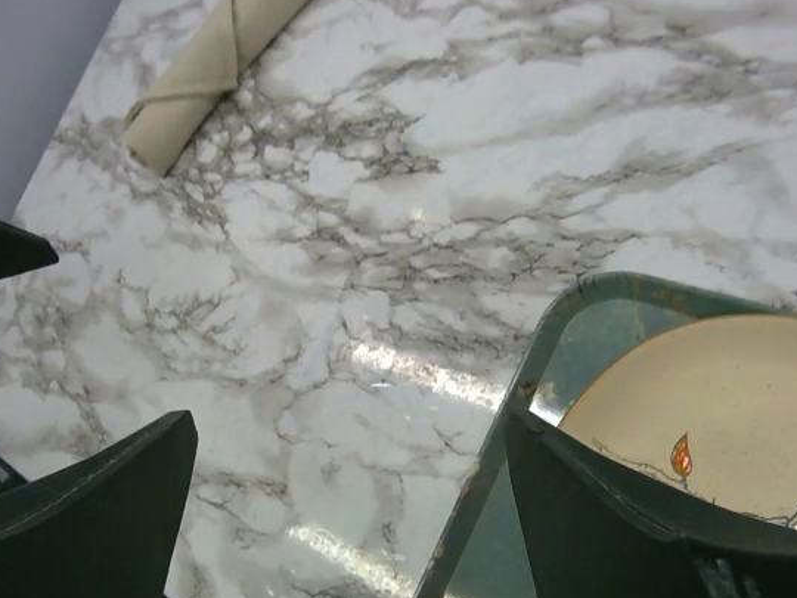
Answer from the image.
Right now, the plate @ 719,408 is 23 cm from the gripper tips.
